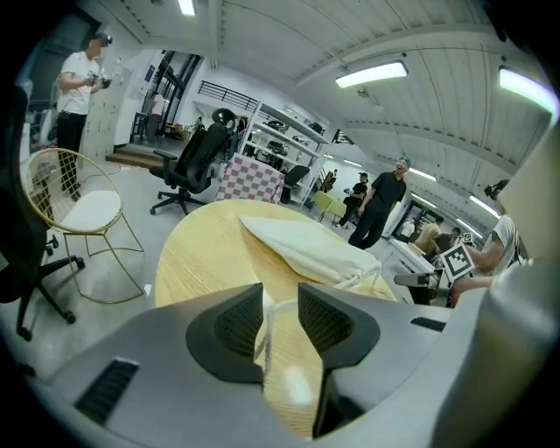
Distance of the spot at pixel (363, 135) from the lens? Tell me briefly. The camera sees the spot at pixel (363, 135) at a depth of 3.393 m.
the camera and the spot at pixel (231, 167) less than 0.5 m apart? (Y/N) N
